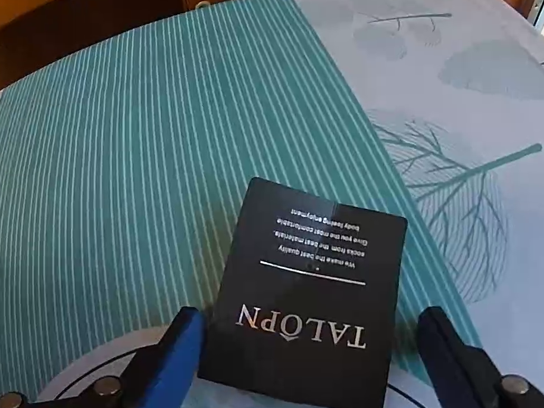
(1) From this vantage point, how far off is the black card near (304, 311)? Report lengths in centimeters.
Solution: 11.7cm.
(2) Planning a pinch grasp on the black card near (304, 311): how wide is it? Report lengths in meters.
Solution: 0.059m.
